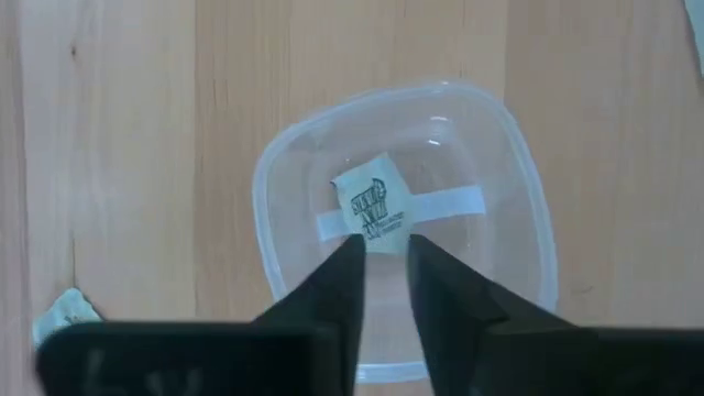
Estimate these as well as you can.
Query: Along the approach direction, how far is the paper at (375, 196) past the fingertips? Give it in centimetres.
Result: 5 cm
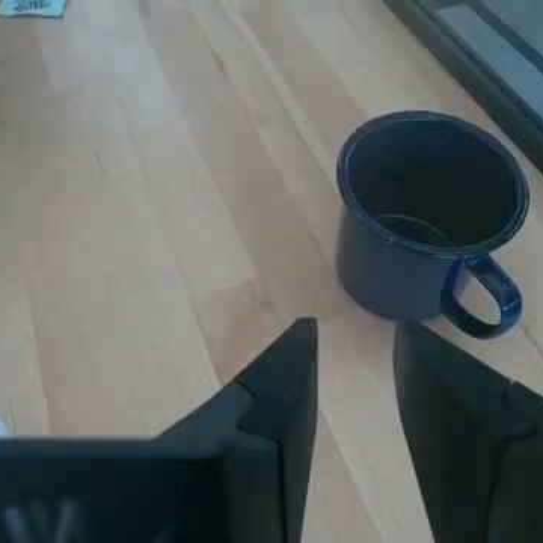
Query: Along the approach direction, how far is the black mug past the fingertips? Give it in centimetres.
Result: 22 cm
